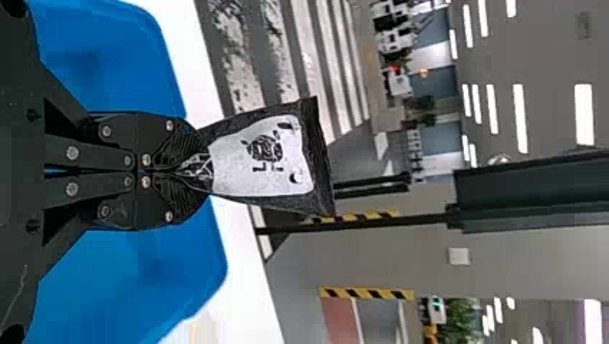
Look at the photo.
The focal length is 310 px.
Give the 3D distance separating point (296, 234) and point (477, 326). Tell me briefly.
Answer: Estimated: 8.71 m.
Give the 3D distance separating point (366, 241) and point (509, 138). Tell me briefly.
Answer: Estimated: 5.11 m.
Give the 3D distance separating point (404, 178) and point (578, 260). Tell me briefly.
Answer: Estimated: 1.20 m.
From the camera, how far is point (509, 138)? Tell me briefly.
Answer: 6.01 m.
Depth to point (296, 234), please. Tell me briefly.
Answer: Its depth is about 2.50 m.
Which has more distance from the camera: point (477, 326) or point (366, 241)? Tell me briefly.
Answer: I'd go with point (477, 326).
